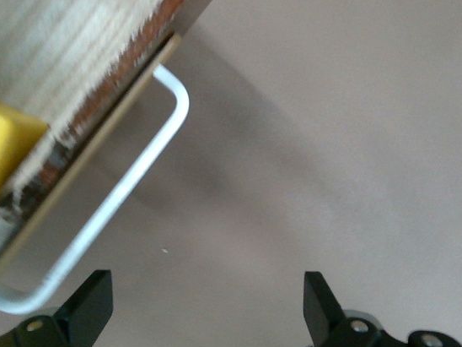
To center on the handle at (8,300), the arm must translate left.
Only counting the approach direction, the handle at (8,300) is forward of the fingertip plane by 1.7 cm.
